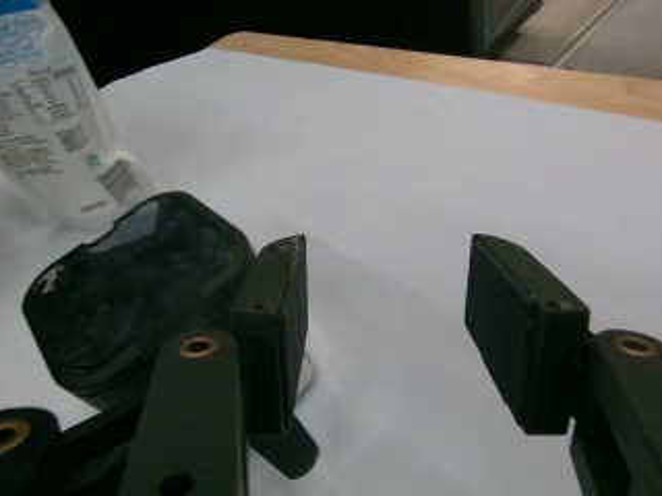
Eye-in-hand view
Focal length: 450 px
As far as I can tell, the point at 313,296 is ten inches from the camera.
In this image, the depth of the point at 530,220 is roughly ten inches.
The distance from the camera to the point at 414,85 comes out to fifteen inches.
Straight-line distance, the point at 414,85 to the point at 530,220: seven inches.
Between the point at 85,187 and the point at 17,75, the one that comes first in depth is the point at 17,75.
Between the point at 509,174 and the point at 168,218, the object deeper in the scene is the point at 509,174.
